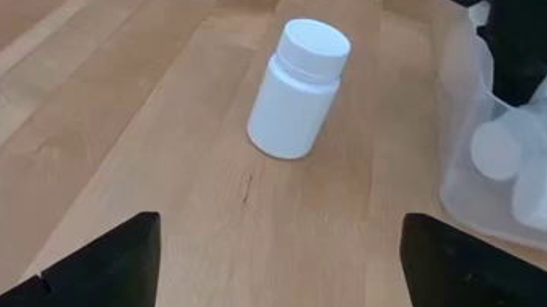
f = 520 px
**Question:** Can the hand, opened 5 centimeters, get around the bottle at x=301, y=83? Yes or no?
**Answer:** Yes.

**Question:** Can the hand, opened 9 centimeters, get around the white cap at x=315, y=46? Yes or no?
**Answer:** Yes.

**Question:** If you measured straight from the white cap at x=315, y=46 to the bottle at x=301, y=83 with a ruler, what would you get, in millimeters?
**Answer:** 20

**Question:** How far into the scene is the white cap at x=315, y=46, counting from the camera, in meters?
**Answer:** 0.259

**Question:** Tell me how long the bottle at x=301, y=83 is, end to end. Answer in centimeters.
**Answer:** 7.8

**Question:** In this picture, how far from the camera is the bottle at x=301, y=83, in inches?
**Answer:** 10.5

